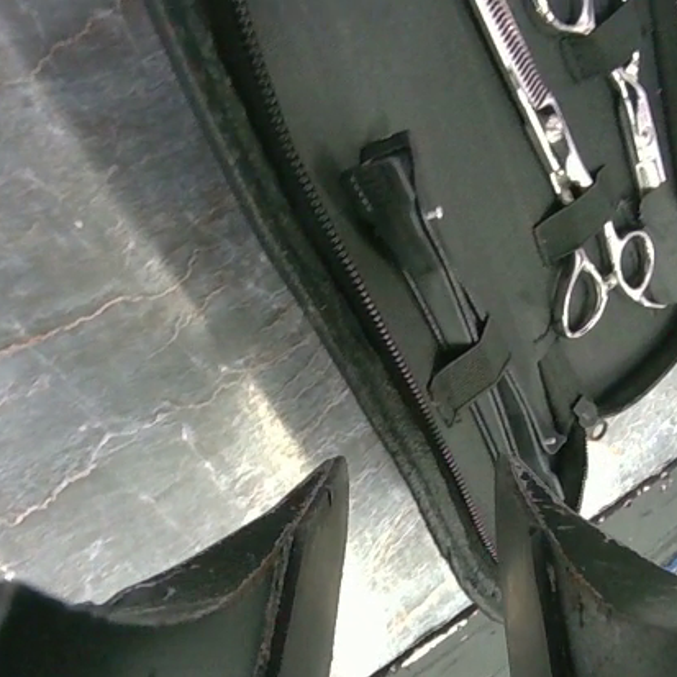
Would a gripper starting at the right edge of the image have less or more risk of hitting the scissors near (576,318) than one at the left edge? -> more
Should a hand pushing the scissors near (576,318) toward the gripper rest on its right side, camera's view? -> yes
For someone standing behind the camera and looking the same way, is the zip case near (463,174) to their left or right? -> right
